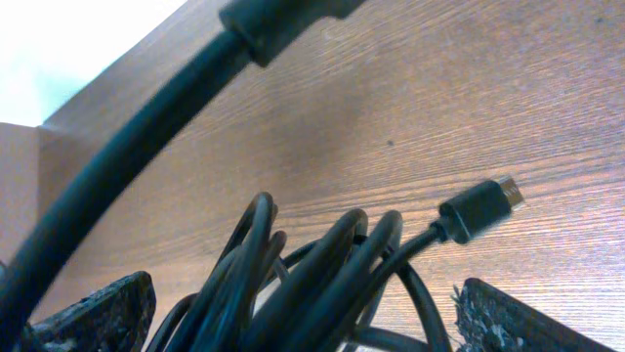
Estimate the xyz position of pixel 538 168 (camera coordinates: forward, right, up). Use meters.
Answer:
(0.247, 0.180, 0.005)

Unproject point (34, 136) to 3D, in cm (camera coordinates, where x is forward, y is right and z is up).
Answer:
(85.3, -74.8, 10.6)

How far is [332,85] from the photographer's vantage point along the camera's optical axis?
358mm

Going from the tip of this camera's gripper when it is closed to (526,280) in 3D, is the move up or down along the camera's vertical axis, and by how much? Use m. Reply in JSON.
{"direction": "down", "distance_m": 0.047}

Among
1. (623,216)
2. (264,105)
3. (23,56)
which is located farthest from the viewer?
(23,56)

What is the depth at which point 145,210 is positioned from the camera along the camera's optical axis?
54.5 centimetres

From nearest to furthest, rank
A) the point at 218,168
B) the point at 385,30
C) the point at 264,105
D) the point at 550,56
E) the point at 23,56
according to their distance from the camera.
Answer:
the point at 550,56 → the point at 385,30 → the point at 264,105 → the point at 218,168 → the point at 23,56

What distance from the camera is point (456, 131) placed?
0.28 m

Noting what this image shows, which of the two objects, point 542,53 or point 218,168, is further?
point 218,168

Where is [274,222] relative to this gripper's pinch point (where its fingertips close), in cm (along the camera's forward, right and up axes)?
(29.2, -4.2, -2.2)

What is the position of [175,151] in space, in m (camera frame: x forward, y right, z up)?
(0.511, -0.217, 0.040)

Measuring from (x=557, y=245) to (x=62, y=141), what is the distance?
0.97 meters

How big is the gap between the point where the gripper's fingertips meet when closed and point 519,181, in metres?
0.23

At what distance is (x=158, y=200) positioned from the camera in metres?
0.53

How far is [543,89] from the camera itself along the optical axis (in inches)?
9.80

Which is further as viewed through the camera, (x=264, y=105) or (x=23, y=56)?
(x=23, y=56)

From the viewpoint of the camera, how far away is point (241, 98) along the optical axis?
438mm

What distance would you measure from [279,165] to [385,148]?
13.4 centimetres

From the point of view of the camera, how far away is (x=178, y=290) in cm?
47.8

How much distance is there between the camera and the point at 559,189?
0.781ft

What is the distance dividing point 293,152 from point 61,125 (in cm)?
73.8

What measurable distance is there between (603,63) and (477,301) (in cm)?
25.2

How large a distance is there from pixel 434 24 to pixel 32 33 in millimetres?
670

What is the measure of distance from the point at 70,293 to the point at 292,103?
66.6 centimetres

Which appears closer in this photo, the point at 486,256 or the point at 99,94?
the point at 486,256

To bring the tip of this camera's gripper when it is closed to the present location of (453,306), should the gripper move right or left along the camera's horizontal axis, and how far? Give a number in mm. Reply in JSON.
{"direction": "right", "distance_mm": 124}

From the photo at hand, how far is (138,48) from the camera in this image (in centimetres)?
60.9
